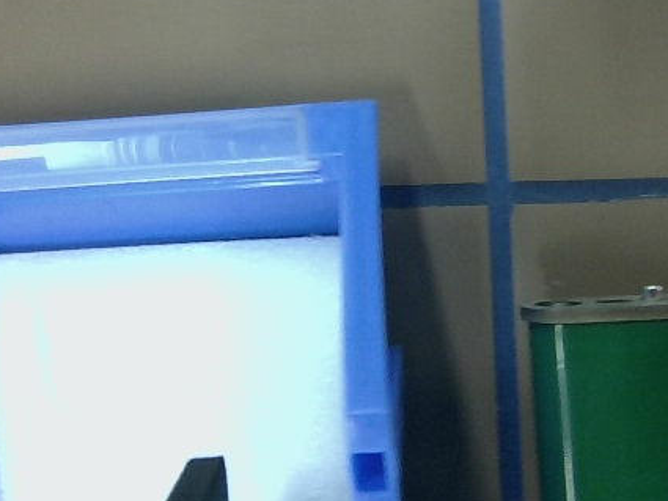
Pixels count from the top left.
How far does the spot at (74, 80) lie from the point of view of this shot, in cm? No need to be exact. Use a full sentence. The depth of the spot at (74, 80) is 34 centimeters.
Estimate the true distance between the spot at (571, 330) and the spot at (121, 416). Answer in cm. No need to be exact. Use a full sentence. Measured in 3D, the distance from the spot at (571, 330) to the spot at (121, 416) is 19 centimeters.
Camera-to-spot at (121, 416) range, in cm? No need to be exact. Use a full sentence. The spot at (121, 416) is at a depth of 31 centimeters.
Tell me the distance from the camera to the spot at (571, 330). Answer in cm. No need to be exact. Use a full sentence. The camera is separated from the spot at (571, 330) by 25 centimeters.
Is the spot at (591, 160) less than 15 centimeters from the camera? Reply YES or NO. NO
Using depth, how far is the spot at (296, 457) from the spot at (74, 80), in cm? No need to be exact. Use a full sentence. The spot at (74, 80) lies at a distance from the spot at (296, 457) of about 19 centimeters.
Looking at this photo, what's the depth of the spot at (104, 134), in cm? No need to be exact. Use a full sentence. By my estimate, the spot at (104, 134) is 28 centimeters from the camera.
